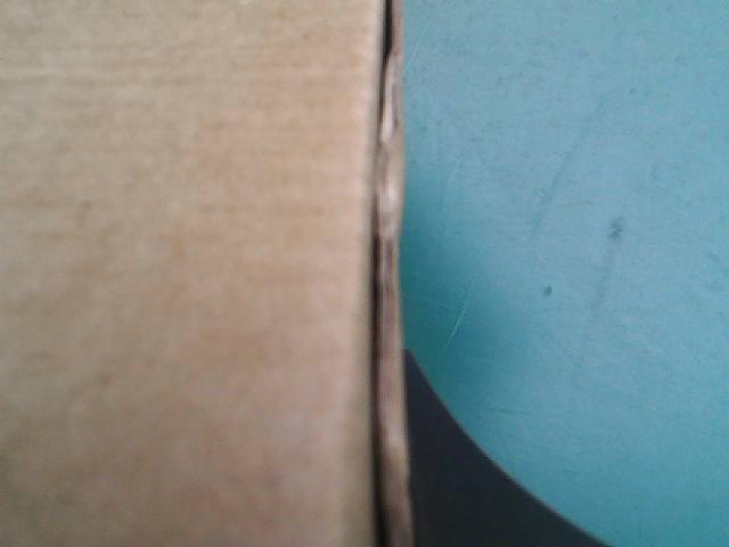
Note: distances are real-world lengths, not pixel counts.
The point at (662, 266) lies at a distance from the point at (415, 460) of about 7.3 inches.
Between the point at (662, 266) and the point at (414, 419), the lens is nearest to the point at (414, 419).
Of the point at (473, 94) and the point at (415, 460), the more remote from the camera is the point at (473, 94).
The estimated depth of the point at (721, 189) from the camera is 8.8 inches.
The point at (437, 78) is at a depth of 9.4 inches.
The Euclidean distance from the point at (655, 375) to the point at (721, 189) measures 3.1 inches.
